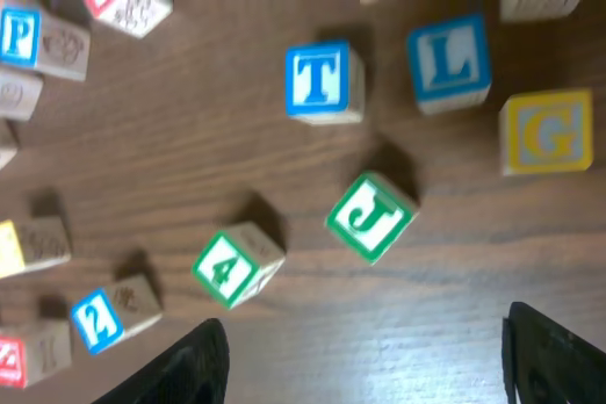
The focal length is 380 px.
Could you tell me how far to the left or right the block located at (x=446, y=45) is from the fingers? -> right by 3.6 cm
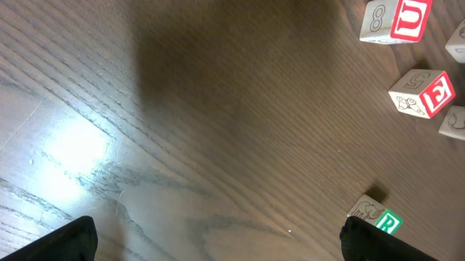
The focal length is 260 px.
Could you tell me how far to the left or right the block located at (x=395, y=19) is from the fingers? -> right by 13.2 cm
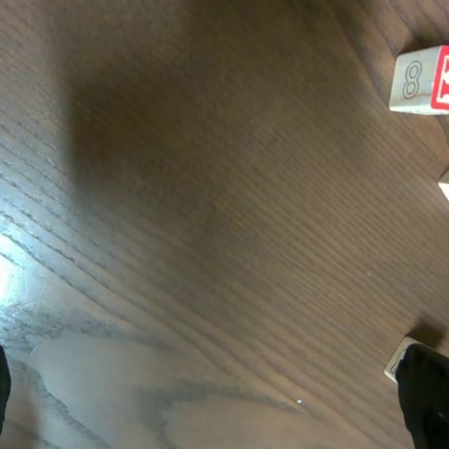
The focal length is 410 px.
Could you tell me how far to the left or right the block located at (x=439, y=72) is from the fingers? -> right by 12.0 cm
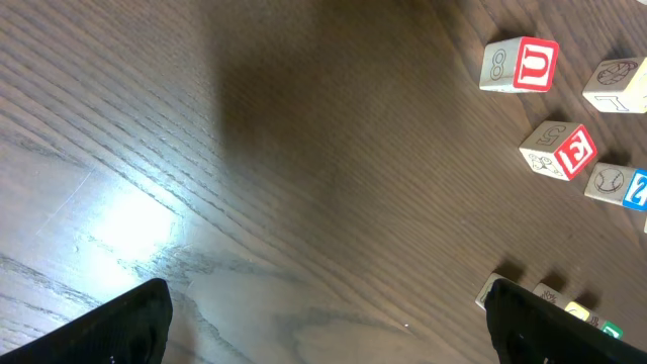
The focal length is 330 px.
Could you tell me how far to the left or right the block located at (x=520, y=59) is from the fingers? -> right by 12.0 cm
